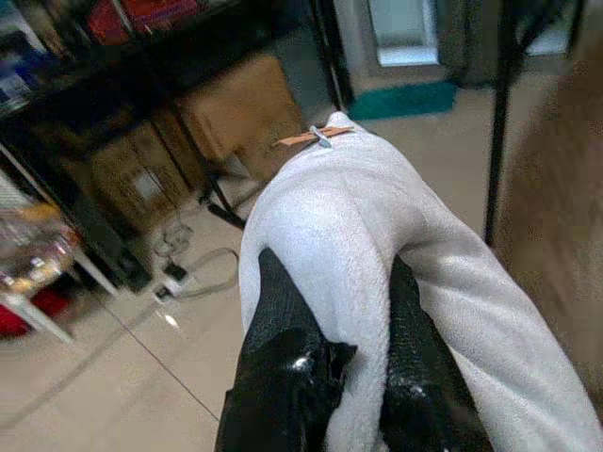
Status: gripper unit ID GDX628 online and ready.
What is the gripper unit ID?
GDX628
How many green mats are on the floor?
There is one green mat on the floor.
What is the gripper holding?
A white cloth
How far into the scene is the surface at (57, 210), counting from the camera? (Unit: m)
Its depth is about 1.170 m.
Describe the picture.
A black gripper holds up a white cloth in a room with a tiled floor, cardboard boxes under a dark table, cables on the floor and a green mat in the background.
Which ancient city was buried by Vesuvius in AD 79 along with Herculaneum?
Pompeii was buried by the eruption of Vesuvius in AD 79.
